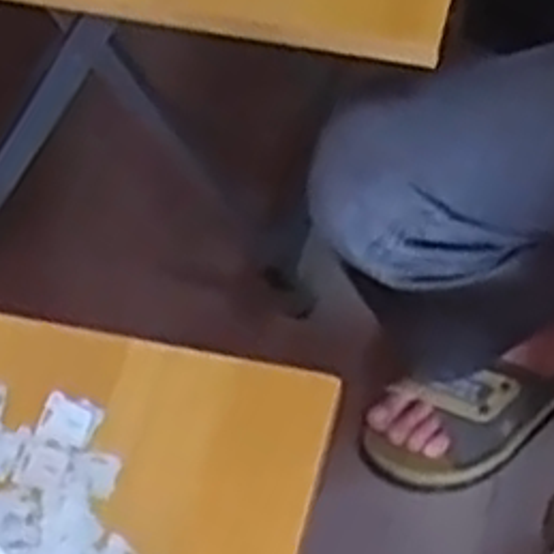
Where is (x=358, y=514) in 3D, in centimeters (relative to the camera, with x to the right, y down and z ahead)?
(6.7, 19.4, 106.2)

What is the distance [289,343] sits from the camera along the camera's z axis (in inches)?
49.62

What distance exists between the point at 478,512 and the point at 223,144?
377mm

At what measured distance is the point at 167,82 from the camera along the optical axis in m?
1.027

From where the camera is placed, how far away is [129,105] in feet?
3.484

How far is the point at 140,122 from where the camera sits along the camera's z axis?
3.534 feet

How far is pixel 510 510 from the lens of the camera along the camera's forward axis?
3.539 ft

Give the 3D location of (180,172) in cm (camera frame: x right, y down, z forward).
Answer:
(-8.5, -9.3, 111.8)

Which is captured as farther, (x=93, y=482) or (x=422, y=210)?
(x=422, y=210)

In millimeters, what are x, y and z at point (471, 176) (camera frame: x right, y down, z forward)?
(117, -60, 754)

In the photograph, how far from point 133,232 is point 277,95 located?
0.855ft

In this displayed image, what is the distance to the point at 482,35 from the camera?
4.124 ft

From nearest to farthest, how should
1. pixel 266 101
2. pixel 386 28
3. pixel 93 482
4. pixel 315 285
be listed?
1. pixel 93 482
2. pixel 386 28
3. pixel 266 101
4. pixel 315 285

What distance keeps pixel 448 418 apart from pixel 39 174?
42.8 centimetres

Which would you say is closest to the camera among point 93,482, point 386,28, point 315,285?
point 93,482

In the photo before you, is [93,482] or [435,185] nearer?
[93,482]

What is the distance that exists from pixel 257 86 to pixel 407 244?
0.296 m

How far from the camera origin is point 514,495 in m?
1.081

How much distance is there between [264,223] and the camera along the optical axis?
1.144 m

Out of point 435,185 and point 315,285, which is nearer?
point 435,185

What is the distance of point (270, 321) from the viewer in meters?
1.257

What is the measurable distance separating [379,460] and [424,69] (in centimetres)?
45.7

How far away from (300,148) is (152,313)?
301 millimetres
